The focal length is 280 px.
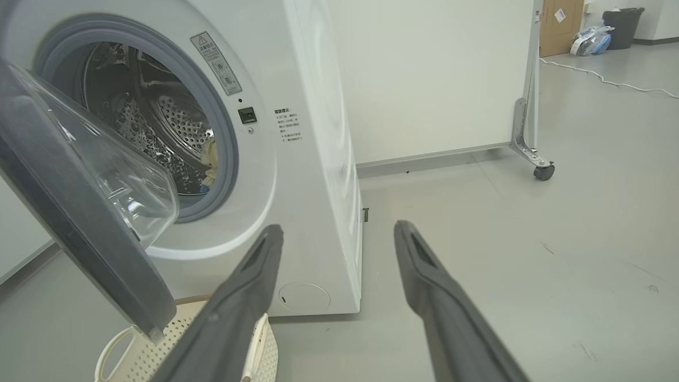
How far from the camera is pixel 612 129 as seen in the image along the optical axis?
3.778 feet

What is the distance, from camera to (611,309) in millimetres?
538

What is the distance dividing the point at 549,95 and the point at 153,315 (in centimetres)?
204.7

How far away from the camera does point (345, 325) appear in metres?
0.62

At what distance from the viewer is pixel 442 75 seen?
3.022 ft

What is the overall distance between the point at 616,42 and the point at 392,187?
233.3 cm

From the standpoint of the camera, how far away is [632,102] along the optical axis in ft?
4.33

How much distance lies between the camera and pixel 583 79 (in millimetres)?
1716

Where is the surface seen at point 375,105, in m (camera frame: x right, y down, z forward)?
(0.122, -0.295, 0.970)

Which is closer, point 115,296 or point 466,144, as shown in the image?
point 115,296

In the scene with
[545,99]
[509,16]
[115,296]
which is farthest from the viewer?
[545,99]

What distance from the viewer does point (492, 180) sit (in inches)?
39.65

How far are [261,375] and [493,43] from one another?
106.3cm

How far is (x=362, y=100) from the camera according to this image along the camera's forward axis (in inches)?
37.83

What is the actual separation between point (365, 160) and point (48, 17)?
885 mm

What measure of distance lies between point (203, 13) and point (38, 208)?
0.27 meters

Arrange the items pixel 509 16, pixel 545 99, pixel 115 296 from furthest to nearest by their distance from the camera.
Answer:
pixel 545 99
pixel 509 16
pixel 115 296

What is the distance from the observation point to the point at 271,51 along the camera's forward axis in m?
0.34

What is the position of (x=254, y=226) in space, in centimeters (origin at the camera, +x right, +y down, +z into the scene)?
(-15.3, 6.4, 50.3)

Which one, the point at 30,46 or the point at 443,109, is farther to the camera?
the point at 443,109

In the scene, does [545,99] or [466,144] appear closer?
[466,144]

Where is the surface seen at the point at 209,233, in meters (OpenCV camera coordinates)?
(-0.249, 0.082, 0.534)

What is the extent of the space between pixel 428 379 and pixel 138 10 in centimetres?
70.7
